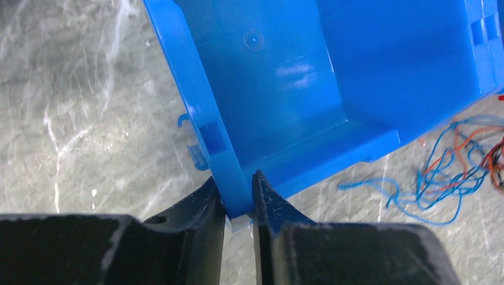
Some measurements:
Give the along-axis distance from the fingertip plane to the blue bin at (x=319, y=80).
Looking down the gripper's axis, the fingertips are behind the blue bin at (x=319, y=80) by 10.5 centimetres.
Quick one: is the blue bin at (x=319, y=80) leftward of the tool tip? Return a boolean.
false
